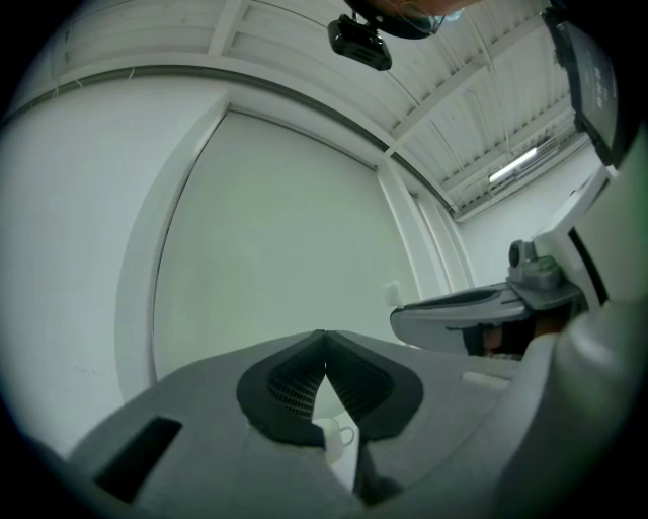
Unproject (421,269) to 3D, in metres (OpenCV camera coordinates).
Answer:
(0.795, 0.088, 1.131)

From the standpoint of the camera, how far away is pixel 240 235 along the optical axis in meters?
0.515

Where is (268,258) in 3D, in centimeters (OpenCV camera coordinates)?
(-20.7, 0.2, 54.4)

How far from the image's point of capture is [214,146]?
570mm

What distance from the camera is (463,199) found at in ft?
9.205

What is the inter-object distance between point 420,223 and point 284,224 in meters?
1.247

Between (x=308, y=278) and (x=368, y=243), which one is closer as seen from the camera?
(x=308, y=278)

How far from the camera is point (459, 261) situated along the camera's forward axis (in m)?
1.664

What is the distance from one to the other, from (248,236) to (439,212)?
11.086 ft

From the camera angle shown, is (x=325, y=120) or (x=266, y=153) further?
(x=325, y=120)

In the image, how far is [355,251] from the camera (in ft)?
2.734

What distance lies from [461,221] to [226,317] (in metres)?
4.825

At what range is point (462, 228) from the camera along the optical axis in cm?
312.4

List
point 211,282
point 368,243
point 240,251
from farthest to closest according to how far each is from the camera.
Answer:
1. point 368,243
2. point 240,251
3. point 211,282

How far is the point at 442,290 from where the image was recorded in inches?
40.12

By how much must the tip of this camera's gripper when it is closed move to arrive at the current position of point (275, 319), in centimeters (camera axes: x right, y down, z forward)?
(-17.1, 15.2, 36.7)

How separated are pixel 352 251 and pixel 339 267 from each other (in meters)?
0.147

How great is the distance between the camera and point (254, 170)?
657mm

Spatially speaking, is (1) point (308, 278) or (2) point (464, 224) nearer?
(1) point (308, 278)

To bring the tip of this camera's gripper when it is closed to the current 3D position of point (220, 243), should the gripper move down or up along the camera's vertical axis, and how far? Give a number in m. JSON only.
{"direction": "up", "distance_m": 0.104}

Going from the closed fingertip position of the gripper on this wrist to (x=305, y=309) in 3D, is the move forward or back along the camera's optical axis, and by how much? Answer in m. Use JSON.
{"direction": "forward", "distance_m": 0.438}

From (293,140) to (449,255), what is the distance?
2247mm

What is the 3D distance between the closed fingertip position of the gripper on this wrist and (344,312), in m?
0.566

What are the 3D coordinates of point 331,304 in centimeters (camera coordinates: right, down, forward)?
(2.8, 19.2, 61.9)

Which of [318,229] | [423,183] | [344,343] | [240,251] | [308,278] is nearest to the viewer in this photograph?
[344,343]

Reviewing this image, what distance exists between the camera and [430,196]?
7.235ft

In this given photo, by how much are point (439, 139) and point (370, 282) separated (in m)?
2.380
